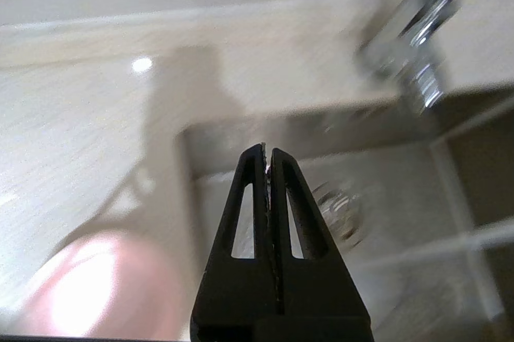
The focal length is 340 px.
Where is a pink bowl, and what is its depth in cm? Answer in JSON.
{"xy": [106, 287], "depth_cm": 31.0}
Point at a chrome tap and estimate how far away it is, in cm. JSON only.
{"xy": [399, 55], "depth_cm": 37.7}
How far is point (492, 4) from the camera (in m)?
0.449
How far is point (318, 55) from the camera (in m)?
0.404
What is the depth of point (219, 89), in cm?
37.6
